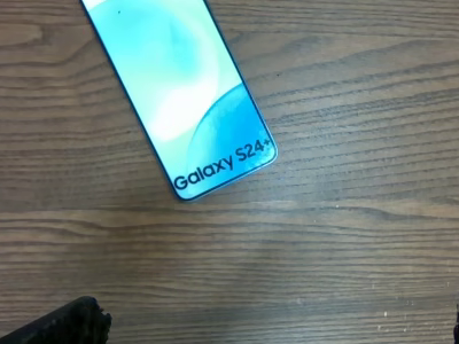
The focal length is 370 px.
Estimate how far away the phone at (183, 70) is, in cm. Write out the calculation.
Real span ~ 7.3 cm
Edge pixels: (128, 97), (227, 49)
Span in the image = sqrt((227 - 128)**2 + (97 - 49)**2) = 110 px
Depth = focal length * real span / span in the image = 370 * 7.3 / 110 = 24.6 cm
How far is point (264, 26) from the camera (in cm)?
26.4
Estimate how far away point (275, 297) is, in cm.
26.4
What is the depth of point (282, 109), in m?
0.27
